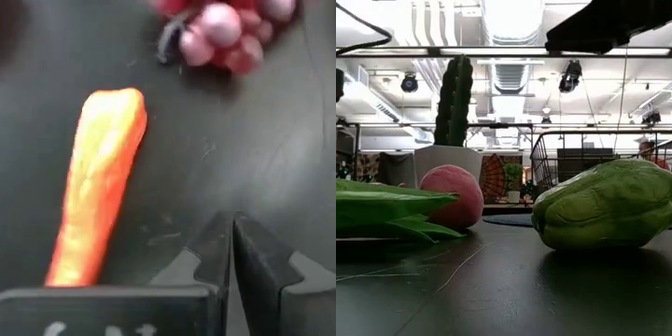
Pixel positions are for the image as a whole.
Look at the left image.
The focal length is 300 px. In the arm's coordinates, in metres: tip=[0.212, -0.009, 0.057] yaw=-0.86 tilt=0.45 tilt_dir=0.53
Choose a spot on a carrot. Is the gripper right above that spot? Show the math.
Carrot: at (97, 177)
Spot straight below the gripper: (213, 214)
Offset right in the image ≈ -0.059 m
Offset up in the image ≈ 0.019 m
Image right, in the arm's axes = (cos(yaw), sin(yaw)) = (cos(-0.86), sin(-0.86)) = (0.652, -0.758)
Image up, in the arm's axes = (-sin(yaw), cos(yaw)) = (0.758, 0.652)
Move = offset right · image right + offset up · image up = -0.059 · (0.652, -0.758) + 0.019 · (0.758, 0.652) = (-0.024, 0.057) m
Target = tip + move = (0.212, -0.009) + (-0.024, 0.057) = (0.188, 0.048) m
Length of the move = √((-0.024)² + 0.057²) = 0.062 m
Lined up (within 0.02 m)? 0.062 ≥ 0.02, so no
